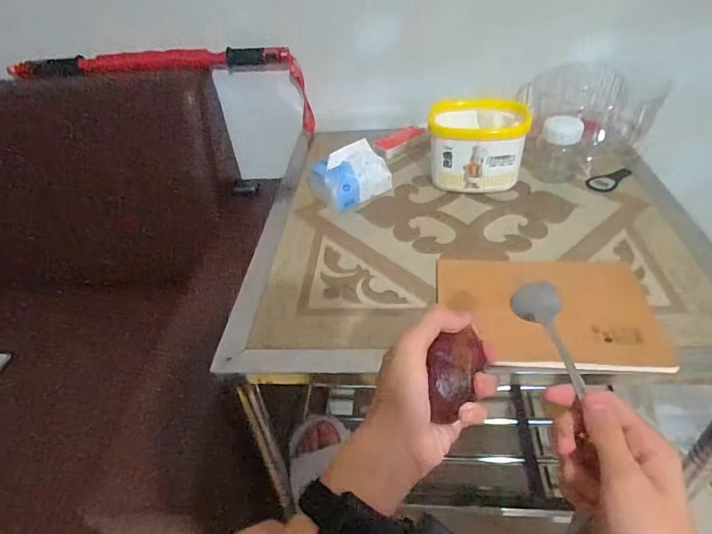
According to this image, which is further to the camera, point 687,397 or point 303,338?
point 687,397

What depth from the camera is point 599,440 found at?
1.029 ft

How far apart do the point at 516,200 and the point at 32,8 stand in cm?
121.9

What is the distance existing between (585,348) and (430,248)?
25.6cm

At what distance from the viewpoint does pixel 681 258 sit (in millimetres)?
643

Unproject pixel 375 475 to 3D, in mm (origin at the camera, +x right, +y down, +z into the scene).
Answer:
(13, 142, 321)

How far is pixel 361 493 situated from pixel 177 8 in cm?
157.6

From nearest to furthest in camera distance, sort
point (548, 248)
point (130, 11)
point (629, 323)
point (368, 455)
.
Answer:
point (368, 455), point (629, 323), point (548, 248), point (130, 11)

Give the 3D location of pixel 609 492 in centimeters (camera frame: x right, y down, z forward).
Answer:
(16.1, 14.3, 29.6)

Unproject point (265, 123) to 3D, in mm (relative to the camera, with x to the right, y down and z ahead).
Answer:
(-201, -321, 1055)

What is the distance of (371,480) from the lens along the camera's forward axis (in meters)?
0.32

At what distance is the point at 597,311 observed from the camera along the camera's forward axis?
56.5 centimetres

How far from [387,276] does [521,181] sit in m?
0.34

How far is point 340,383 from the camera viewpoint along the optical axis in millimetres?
554

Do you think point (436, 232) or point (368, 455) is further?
point (436, 232)

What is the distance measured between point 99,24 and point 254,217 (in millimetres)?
783

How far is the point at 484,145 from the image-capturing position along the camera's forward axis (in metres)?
0.74

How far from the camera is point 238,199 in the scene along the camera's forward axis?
1031 mm

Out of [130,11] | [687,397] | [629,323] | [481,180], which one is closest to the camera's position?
[629,323]

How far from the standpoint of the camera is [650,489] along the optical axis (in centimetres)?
28.8

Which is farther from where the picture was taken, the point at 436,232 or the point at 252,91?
the point at 252,91

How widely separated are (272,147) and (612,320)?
2.622 ft

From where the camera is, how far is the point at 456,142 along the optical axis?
749mm
